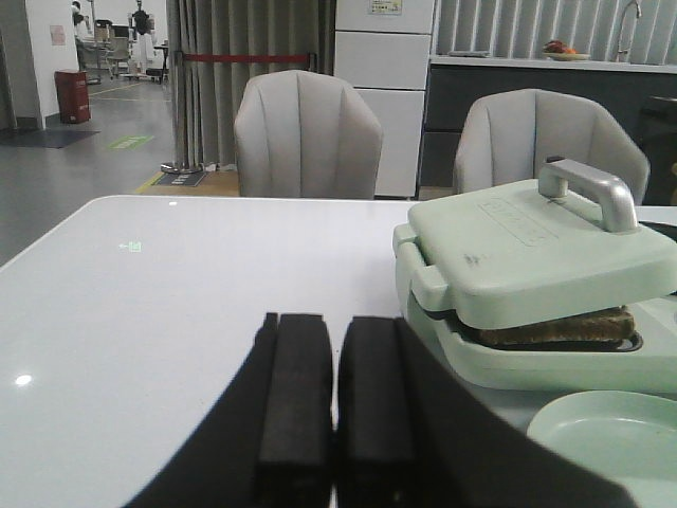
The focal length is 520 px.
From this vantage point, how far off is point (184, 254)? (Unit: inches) 26.2 in
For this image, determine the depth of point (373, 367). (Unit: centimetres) 9.7 cm
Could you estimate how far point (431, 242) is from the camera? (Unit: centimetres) 48.0 cm
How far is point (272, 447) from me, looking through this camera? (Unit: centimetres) 7.4 cm
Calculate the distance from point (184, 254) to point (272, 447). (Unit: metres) 0.621 m
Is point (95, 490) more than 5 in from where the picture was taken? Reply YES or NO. YES
